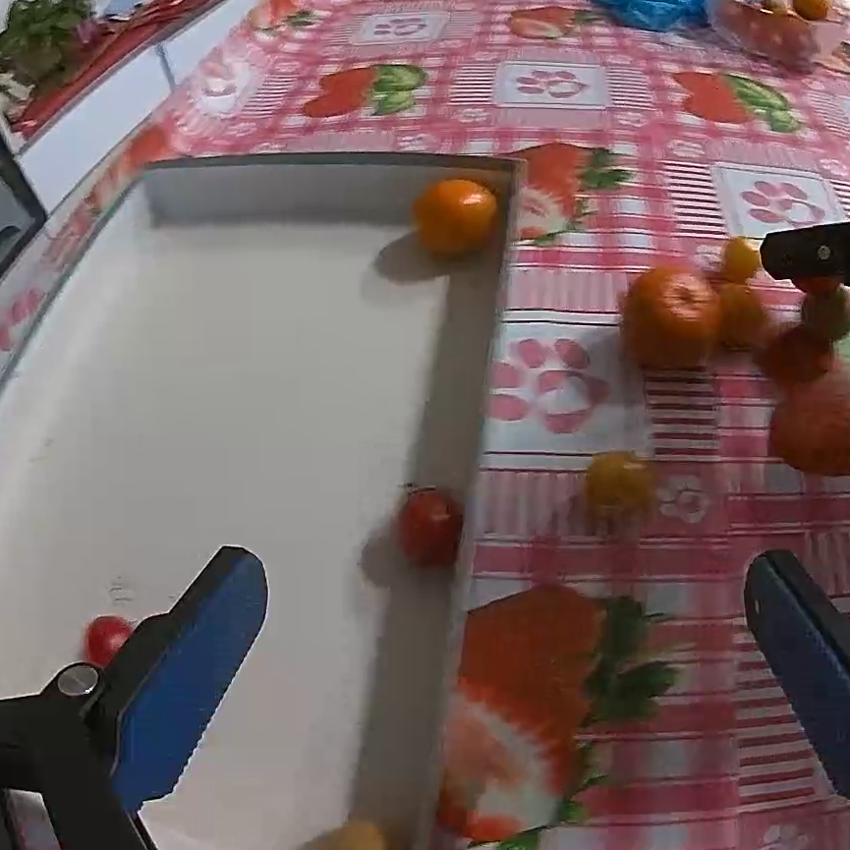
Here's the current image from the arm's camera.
Before I pick it up, is the small red tomato @ (429, 523) wider than 3 cm? Write 1 for yes and 0 for no. 0
Find the distance between the glossy red-checked strawberry-print cloth @ (708, 837) and the small red tomato @ (429, 523). A rough figure will do. 13 cm
So how far away from us is the orange @ (457, 212) in this picture? A rough figure will do. 25 cm
